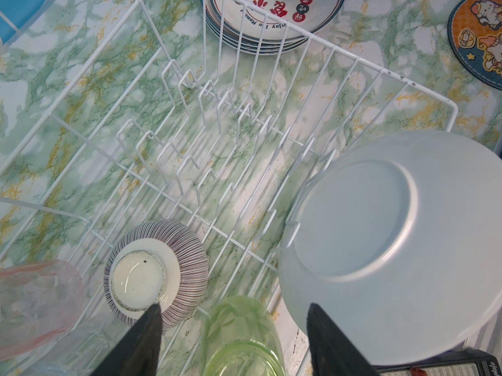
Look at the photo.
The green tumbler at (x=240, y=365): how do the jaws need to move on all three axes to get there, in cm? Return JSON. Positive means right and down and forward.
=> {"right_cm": 1, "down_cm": 10, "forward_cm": 3}
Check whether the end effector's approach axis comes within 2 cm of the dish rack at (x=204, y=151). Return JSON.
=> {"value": false}
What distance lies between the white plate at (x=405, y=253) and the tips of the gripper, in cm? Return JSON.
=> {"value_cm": 12}
